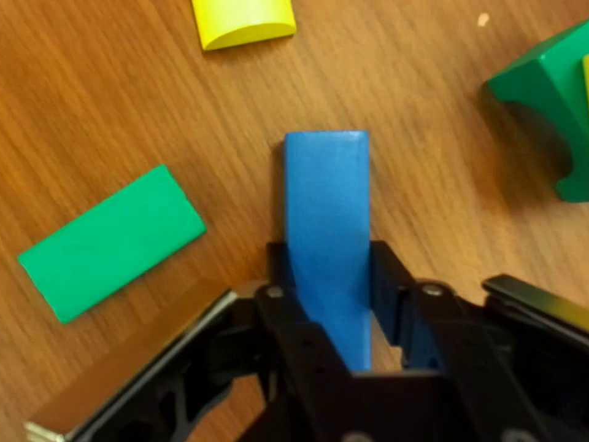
real distance the blue block seen at (326, 191) to the point at (553, 247):
103 mm.
the blue block seen at (326, 191) depth:
161 mm.
the point at (353, 197) z distance from camera:
162 mm.
distance from camera to the point at (444, 251):
187 mm.
real distance the point at (204, 103) to the point at (353, 197):
68 mm.
the point at (213, 124) to the point at (444, 251) dist:
105 mm.
direct distance the point at (253, 104)–the point at (156, 129):
39 mm.
the point at (204, 103) camera distance:
172 mm.
